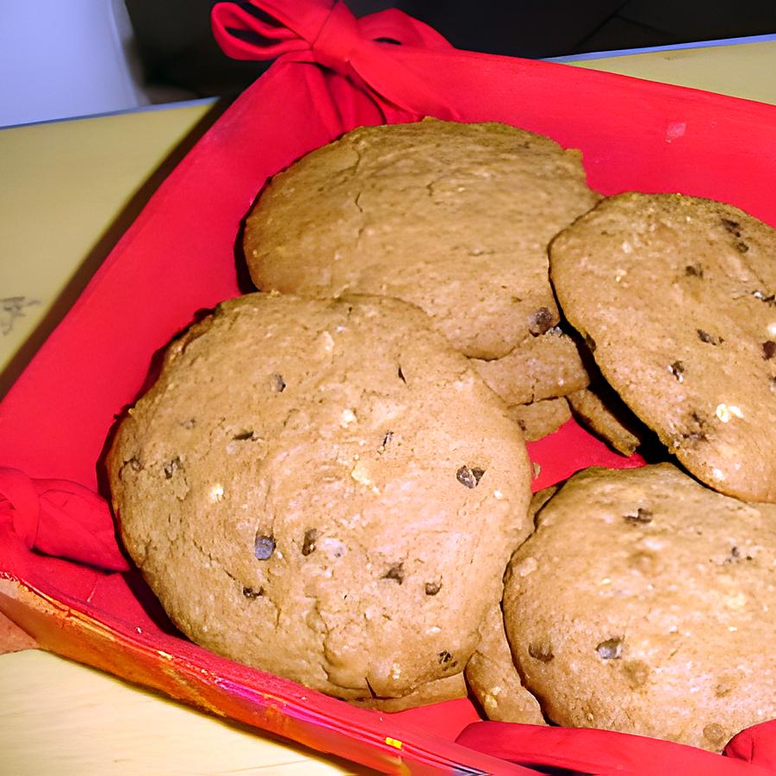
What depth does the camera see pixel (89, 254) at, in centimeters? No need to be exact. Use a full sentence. From where the picture was taken, pixel (89, 254) is about 38 cm away.
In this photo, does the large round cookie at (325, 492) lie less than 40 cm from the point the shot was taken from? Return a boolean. True
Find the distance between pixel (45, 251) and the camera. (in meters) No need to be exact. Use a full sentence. Pixel (45, 251) lies at roughly 0.38 m from the camera.
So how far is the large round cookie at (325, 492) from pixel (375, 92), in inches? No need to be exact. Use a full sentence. Pixel (375, 92) lies at a distance from the large round cookie at (325, 492) of about 5 in.
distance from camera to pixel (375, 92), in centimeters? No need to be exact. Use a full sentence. The camera is separated from pixel (375, 92) by 35 cm.
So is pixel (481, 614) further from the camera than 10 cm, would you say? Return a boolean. True
